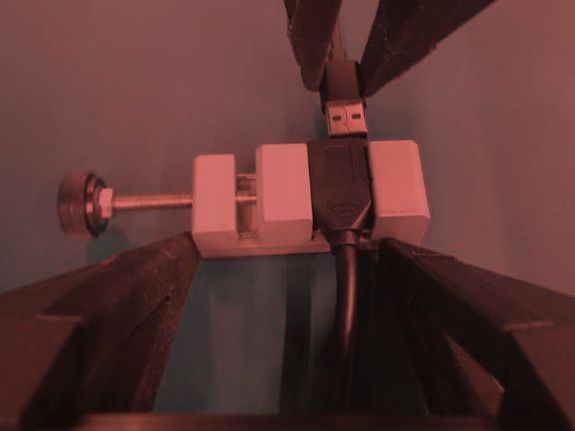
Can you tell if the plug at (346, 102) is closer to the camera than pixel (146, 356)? no
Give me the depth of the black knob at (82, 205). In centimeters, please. approximately 16.2 cm
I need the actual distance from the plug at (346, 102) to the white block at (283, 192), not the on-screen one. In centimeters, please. approximately 3.7 cm
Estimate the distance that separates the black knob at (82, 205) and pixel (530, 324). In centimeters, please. approximately 12.0 cm
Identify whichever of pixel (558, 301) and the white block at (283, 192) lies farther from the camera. the white block at (283, 192)
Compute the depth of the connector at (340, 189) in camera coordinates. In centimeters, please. approximately 16.1 cm
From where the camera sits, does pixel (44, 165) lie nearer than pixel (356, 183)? no
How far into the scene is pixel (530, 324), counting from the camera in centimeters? approximately 9.4 cm
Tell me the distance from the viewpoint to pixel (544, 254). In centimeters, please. approximately 17.5 cm
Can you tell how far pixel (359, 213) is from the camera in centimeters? approximately 15.7 cm
